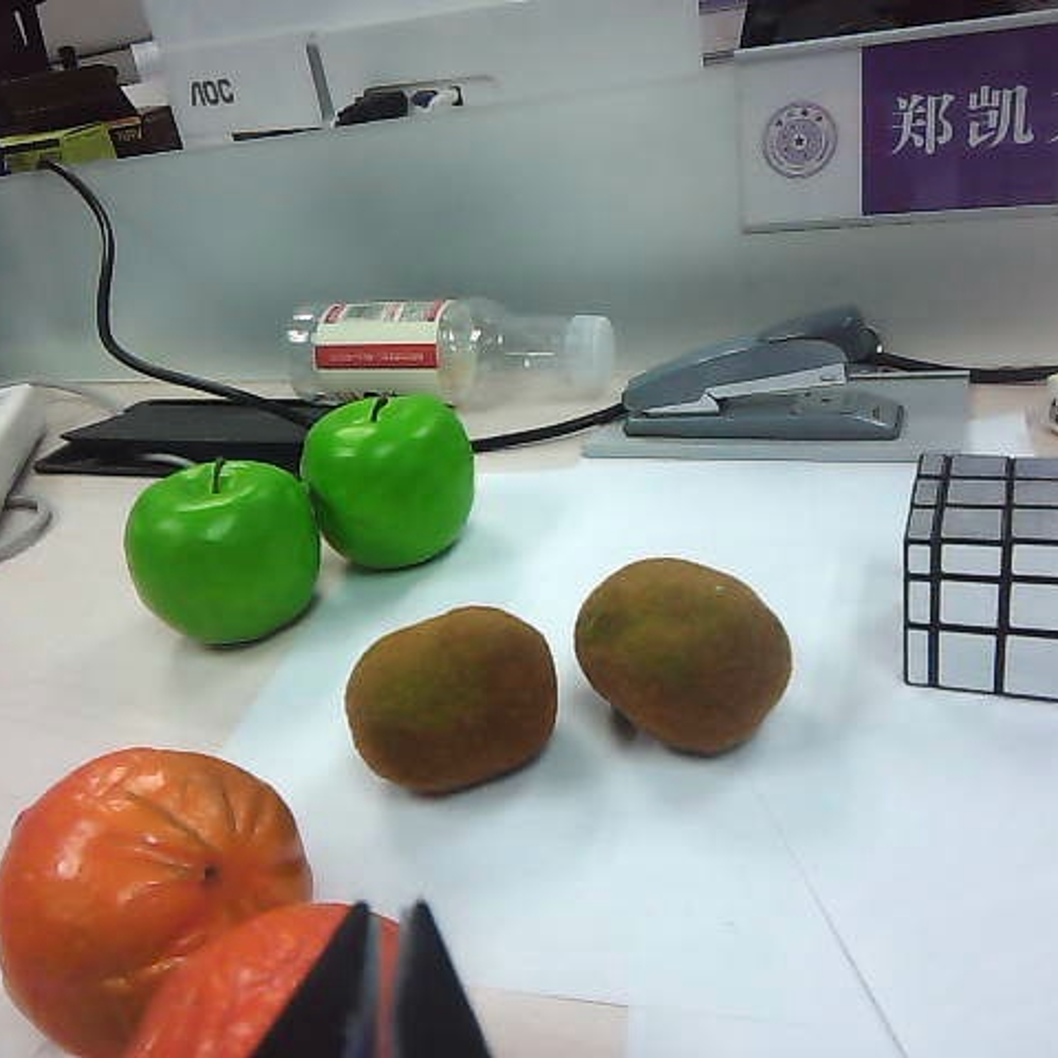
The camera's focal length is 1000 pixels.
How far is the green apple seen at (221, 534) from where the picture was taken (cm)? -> 40.1 centimetres
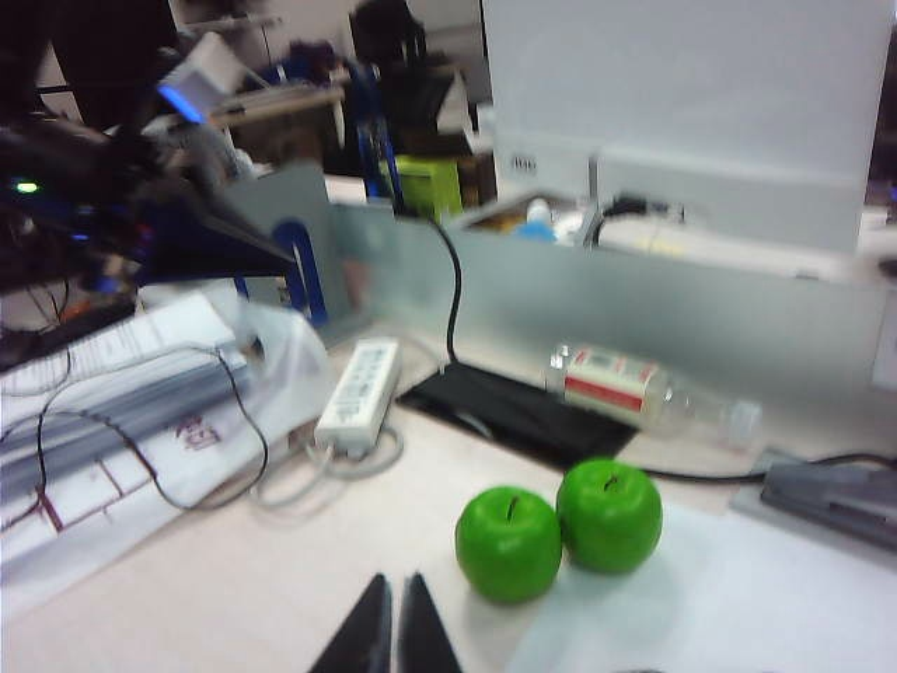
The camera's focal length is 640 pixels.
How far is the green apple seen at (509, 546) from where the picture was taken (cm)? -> 44.6 centimetres
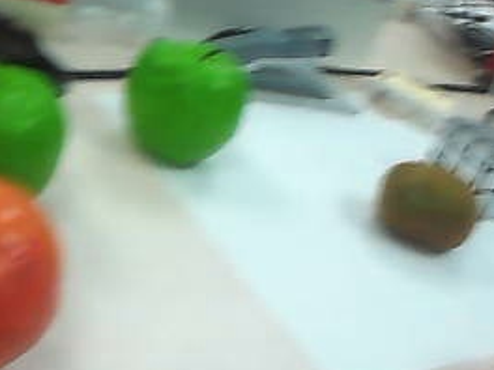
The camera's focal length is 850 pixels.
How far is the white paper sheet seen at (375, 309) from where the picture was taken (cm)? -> 49.7 centimetres
